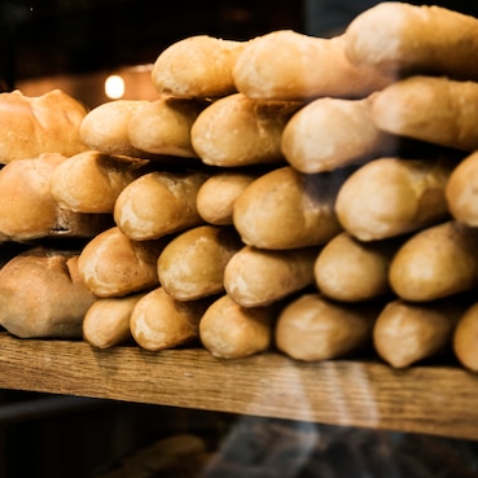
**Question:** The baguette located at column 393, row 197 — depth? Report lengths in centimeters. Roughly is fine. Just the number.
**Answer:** 100

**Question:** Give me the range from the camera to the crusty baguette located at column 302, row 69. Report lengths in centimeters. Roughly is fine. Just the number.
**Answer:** 105

